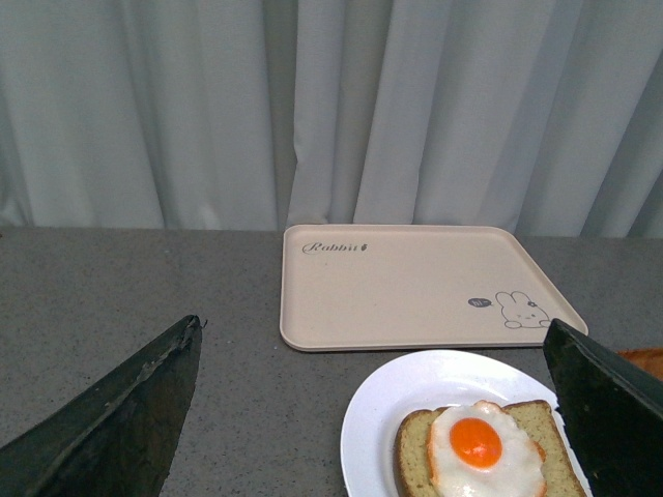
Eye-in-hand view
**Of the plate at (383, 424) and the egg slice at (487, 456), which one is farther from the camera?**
plate

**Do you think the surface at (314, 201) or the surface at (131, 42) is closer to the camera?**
surface at (131, 42)

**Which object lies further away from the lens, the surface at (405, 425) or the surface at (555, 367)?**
surface at (405, 425)

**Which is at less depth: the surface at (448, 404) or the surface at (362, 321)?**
surface at (448, 404)

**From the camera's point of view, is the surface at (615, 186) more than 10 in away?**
yes

